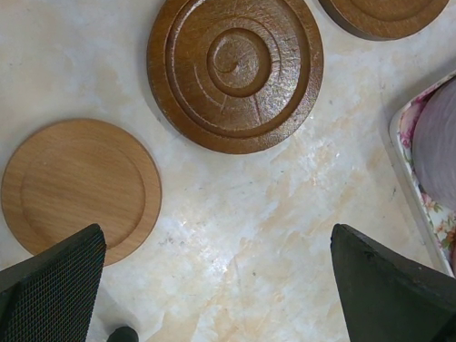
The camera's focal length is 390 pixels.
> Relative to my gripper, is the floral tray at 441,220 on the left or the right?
Right!
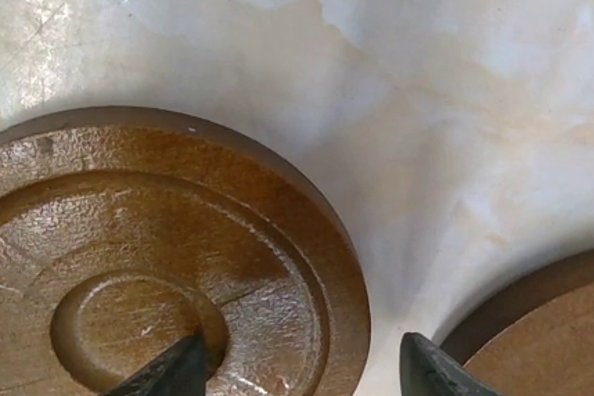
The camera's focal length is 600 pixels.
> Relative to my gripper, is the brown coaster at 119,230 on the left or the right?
Left!
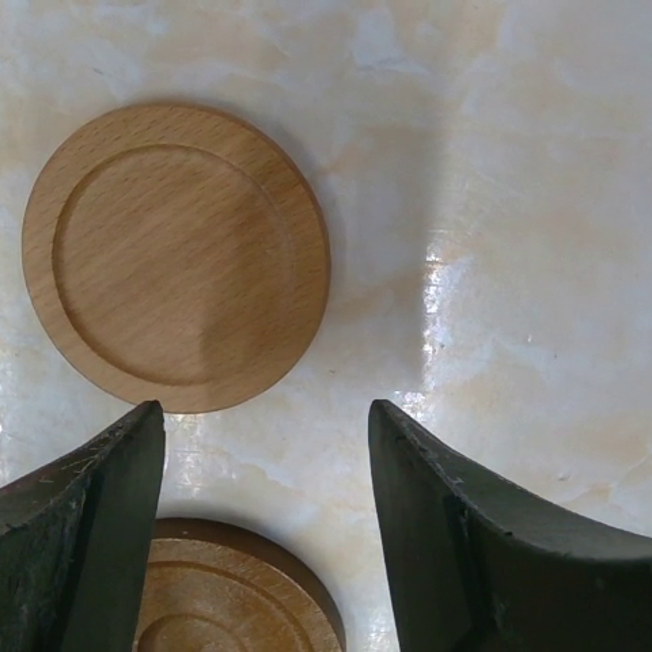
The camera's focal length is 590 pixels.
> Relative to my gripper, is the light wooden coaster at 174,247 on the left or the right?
Left!
